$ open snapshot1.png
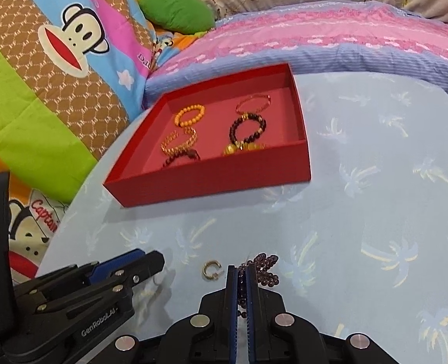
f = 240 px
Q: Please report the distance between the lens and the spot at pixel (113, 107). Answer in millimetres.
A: 493
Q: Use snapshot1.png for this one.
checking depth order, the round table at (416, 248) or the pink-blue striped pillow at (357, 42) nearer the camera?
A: round table
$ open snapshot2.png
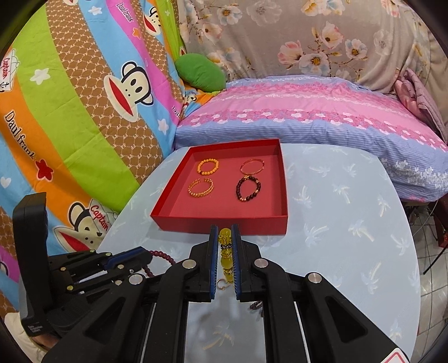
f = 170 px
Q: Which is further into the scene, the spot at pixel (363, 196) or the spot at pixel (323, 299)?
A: spot at pixel (363, 196)
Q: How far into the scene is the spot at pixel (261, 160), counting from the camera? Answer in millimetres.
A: 424
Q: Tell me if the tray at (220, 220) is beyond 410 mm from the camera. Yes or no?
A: no
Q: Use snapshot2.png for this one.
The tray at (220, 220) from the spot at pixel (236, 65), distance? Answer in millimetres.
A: 1196
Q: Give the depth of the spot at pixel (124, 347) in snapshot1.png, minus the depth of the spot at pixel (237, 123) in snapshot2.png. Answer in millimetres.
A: -490
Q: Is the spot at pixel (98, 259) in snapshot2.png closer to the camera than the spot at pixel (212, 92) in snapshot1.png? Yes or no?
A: yes
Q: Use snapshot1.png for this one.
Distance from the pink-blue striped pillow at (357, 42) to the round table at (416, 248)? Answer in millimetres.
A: 494
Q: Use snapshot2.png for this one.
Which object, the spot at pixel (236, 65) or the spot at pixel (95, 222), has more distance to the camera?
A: spot at pixel (236, 65)
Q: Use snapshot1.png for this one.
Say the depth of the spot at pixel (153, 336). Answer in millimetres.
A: 174
